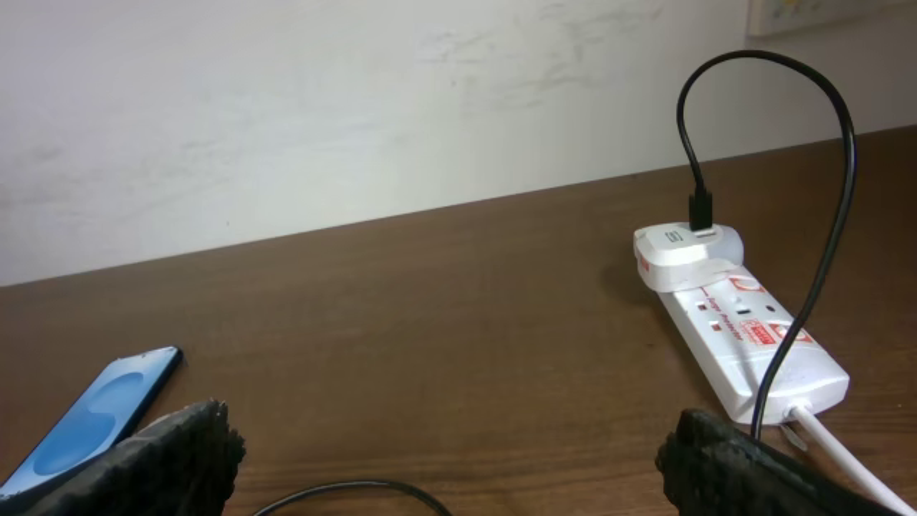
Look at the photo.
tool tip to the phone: 41.1 centimetres
